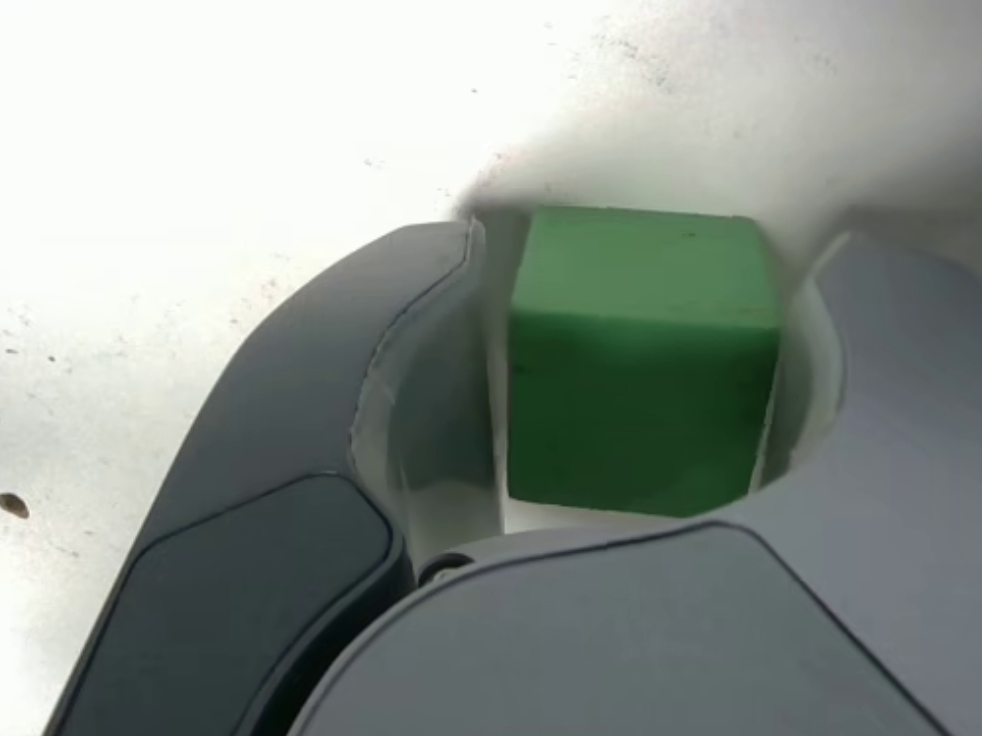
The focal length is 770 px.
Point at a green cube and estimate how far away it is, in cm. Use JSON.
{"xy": [637, 358], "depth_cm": 11.5}
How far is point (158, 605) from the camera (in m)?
0.066
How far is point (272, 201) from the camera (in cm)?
15.8
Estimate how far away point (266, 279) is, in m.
0.168
